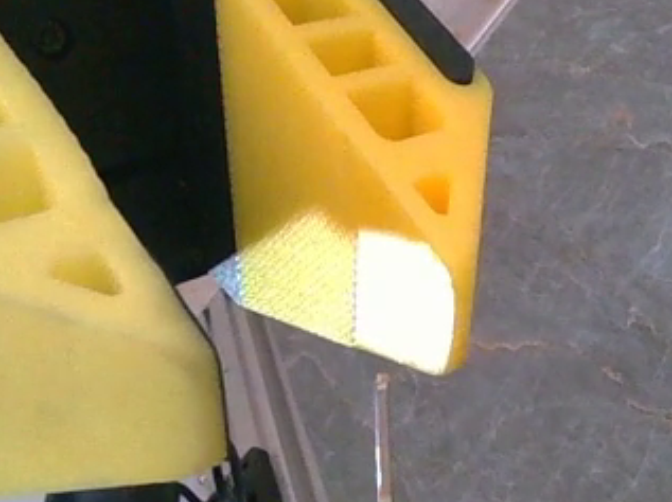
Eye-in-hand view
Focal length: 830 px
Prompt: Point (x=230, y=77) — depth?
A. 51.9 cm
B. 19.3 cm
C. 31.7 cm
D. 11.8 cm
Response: D.

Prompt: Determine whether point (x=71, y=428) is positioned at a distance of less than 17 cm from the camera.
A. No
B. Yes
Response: B.

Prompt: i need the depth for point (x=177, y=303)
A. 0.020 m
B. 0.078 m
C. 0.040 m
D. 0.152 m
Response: B.

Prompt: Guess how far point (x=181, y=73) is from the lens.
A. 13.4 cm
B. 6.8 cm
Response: A.

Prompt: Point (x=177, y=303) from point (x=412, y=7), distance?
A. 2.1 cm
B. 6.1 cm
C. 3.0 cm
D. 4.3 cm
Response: B.

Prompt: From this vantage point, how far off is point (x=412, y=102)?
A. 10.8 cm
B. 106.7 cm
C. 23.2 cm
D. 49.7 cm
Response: A.

